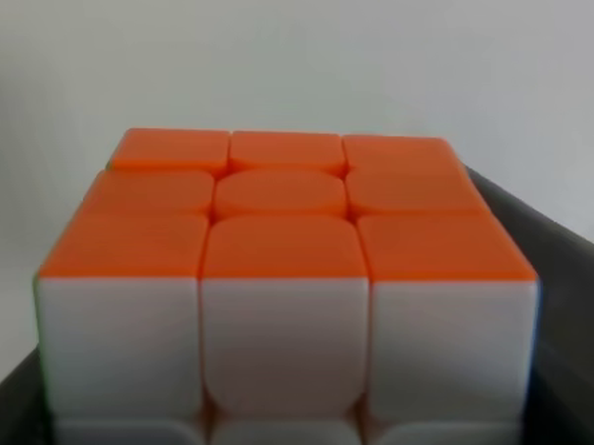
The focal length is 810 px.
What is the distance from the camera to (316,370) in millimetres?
86

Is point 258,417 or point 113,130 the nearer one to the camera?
point 258,417

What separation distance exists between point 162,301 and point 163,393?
0.036 feet

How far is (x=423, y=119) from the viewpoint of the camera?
0.265 metres

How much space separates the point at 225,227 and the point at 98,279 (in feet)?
0.056

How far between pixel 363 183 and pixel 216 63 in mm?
150

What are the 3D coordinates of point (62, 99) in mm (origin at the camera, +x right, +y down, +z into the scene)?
(-69, -36, 237)

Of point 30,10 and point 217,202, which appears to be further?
point 30,10

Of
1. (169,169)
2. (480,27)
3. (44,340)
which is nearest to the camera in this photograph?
(44,340)

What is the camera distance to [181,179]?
0.107 metres

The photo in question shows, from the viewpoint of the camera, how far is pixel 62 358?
8.5cm

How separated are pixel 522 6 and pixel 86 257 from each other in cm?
21.9

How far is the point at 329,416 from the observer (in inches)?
3.49

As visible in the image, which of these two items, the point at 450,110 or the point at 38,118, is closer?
the point at 38,118

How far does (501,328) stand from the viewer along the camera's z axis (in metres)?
0.086

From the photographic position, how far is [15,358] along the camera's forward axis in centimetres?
24.3

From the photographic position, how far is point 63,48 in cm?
23.6

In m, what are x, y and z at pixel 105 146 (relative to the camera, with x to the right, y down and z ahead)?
(-0.058, -0.023, 0.242)

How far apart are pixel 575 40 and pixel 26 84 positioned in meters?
0.176

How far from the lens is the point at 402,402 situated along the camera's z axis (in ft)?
0.291

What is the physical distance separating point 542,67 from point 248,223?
20.5 centimetres

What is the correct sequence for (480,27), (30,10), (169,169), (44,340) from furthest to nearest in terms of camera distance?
(480,27) > (30,10) > (169,169) > (44,340)

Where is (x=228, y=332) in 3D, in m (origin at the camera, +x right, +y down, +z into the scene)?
(-0.007, 0.011, 0.084)
